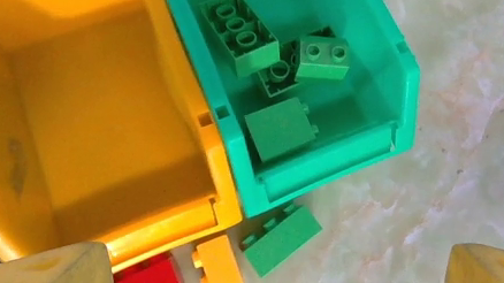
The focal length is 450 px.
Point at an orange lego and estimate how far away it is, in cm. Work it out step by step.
Location: (222, 280)
Endpoints: (204, 271), (235, 260)
Apparent size = sqrt((235 - 204)^2 + (271 - 260)^2) = 33 px
Actual size: about 1.9 cm
Depth = focal length * actual size / apparent size = 450 * 1.9 / 33 = 25.9 cm
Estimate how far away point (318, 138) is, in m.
0.318
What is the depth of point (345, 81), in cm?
33.4
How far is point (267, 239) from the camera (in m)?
0.273
